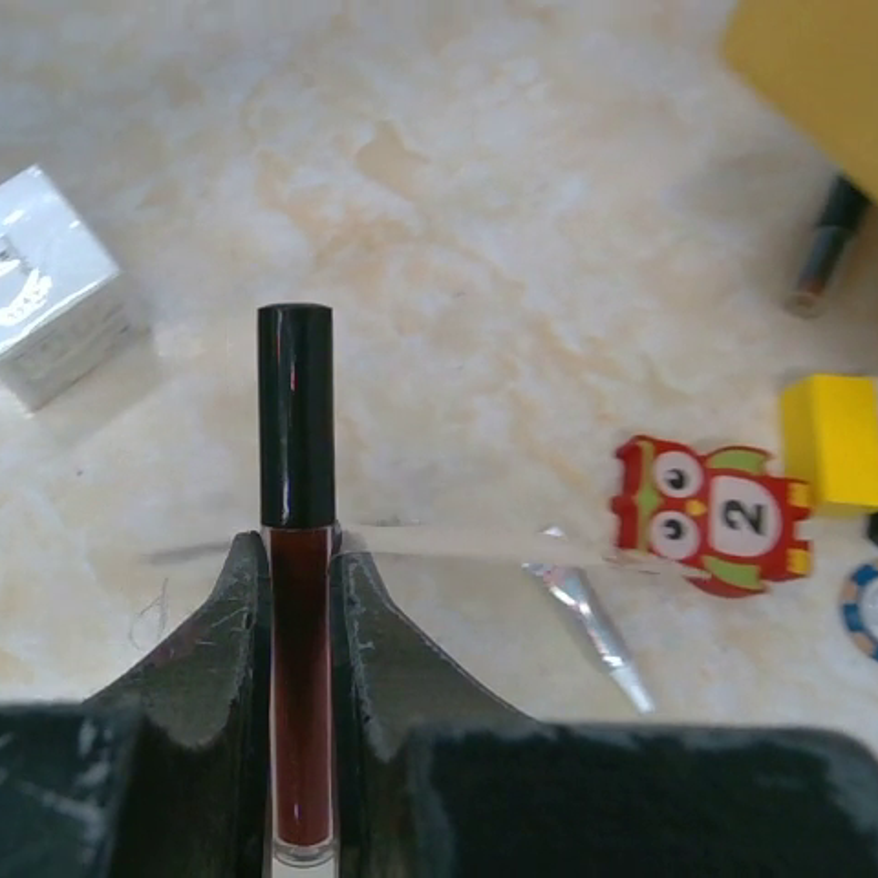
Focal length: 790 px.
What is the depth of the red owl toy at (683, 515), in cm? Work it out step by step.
Real size ≈ 6.6 cm
Endpoints: (611, 507), (796, 528)
Size in pixels = √((796 − 611)² + (528 − 507)²) = 186 px
Distance from the camera = focal length × real size ÷ size in pixels = 790 × 6.6 ÷ 186 = 28.0 cm
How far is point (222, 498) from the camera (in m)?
0.298
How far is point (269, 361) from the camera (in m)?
0.136
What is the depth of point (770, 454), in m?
0.295
